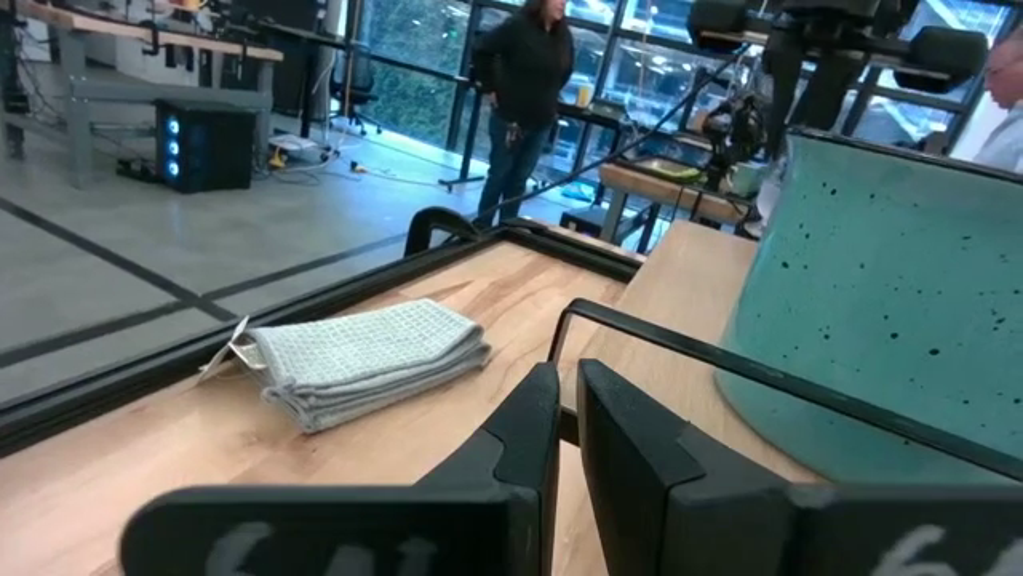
Q1. Work out how far the grey cloth at 360,360 is from the camera's viewpoint. (in millimeters)
A1. approximately 384 millimetres

Q2. Actual length of the grey cloth at 360,360, please. (in millimeters)
A2. approximately 178 millimetres

